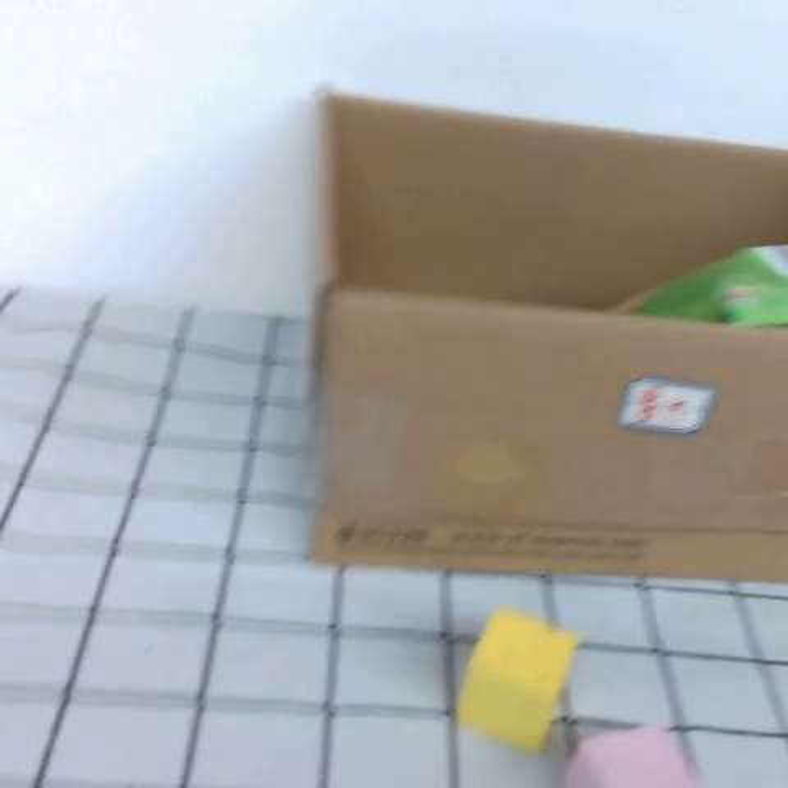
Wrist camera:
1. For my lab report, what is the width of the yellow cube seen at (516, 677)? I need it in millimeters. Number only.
35
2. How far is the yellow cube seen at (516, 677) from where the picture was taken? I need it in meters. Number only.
0.37
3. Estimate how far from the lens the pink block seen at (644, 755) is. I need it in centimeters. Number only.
35
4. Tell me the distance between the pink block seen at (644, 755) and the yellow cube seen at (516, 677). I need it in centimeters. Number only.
5
